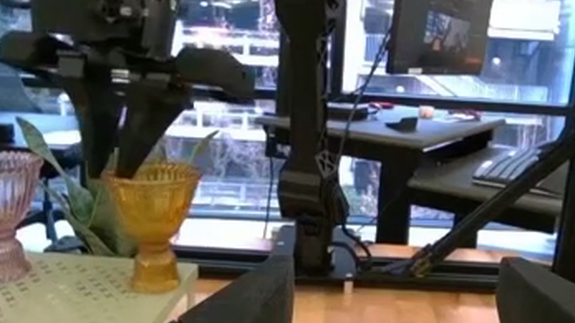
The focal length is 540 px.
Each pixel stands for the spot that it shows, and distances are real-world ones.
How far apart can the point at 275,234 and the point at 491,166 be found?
0.561 metres

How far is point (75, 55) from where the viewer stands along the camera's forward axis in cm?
40.9

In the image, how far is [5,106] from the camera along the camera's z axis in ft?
9.142

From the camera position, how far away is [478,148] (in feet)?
4.609

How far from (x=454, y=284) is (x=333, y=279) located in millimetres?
170

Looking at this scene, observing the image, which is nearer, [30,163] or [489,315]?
[30,163]

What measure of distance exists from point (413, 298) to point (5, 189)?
505mm

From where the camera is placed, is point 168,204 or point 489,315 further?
point 489,315

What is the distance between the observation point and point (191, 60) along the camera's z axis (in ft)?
1.304

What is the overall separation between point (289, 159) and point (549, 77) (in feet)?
9.812

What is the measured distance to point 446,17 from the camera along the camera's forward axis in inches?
49.42

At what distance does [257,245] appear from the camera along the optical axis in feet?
2.710

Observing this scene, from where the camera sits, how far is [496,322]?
64.5cm

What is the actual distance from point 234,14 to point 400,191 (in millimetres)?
2359

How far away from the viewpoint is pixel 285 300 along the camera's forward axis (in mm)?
95

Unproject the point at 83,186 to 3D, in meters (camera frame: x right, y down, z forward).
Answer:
(-0.190, 0.024, 0.526)

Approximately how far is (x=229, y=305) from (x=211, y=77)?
32.6cm

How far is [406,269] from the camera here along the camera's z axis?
2.417ft

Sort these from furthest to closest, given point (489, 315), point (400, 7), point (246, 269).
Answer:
point (400, 7) > point (246, 269) > point (489, 315)

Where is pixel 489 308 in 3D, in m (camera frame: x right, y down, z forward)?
(0.267, 0.195, 0.676)

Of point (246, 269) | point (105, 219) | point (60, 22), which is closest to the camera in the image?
point (60, 22)

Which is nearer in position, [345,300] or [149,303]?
[149,303]

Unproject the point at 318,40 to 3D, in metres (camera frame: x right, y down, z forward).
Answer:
(0.039, -0.143, 0.643)
